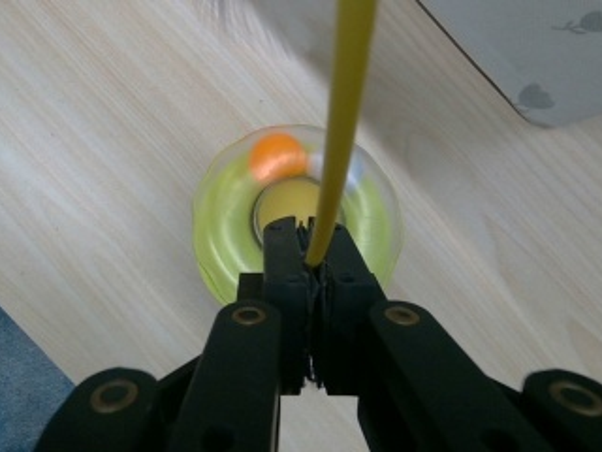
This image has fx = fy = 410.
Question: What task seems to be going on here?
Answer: The gripper seems to be moving a yellow stick-like object over or toward a round green item.

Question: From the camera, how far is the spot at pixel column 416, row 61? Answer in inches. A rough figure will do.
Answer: 10 inches

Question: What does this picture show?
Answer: A black robotic gripper holds a long yellow stick-like object above a round, translucent green item with an orange ball on it, all over a light wood-grain surface.

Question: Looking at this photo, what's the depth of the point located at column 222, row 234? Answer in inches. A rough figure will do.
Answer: 6 inches

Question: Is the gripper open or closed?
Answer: The gripper is closed around a thin yellow object.

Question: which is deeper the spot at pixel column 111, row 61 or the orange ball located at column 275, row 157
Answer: the spot at pixel column 111, row 61

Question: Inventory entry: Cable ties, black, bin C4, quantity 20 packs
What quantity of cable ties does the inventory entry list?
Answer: The entry lists 20 packs of cable ties.

